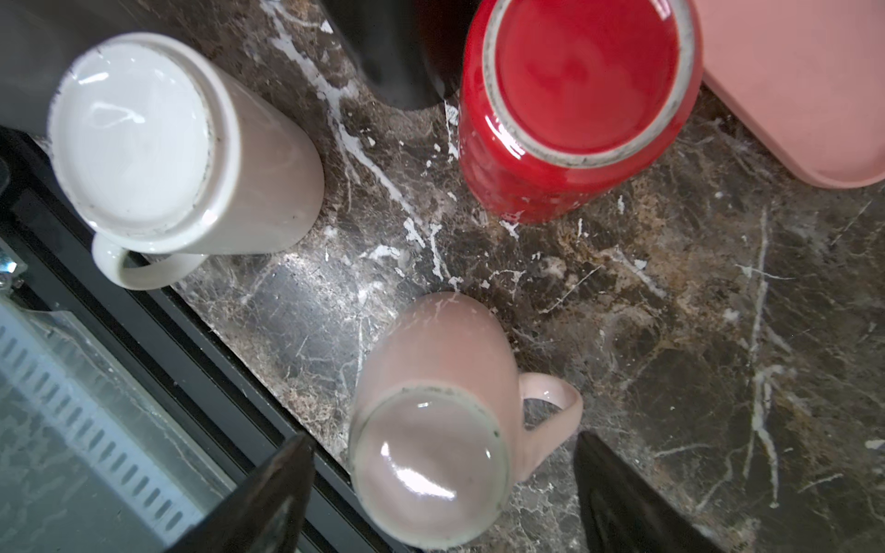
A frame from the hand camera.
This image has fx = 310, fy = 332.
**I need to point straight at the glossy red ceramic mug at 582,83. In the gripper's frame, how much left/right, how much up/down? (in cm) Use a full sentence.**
It's 4.8 centimetres right and 9.5 centimetres up in the gripper's frame.

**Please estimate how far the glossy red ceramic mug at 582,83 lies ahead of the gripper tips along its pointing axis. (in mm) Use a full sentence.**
The along-axis distance from the fingertips to the glossy red ceramic mug at 582,83 works out to 61 millimetres.

